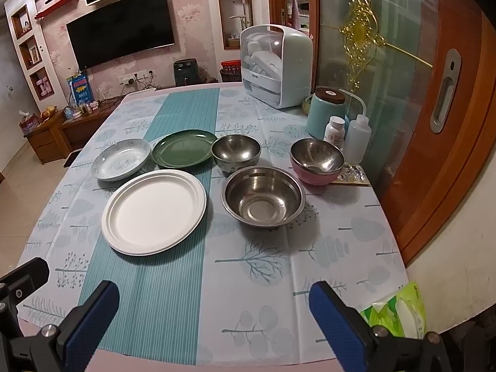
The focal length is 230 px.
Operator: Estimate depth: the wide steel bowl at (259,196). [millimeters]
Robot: 449 mm
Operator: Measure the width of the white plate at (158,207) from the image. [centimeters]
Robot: 22.3 cm
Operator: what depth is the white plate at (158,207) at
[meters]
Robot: 0.460 m
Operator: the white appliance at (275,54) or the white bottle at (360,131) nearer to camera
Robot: the white bottle
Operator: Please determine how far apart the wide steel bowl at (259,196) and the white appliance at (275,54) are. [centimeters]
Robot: 57.3 cm
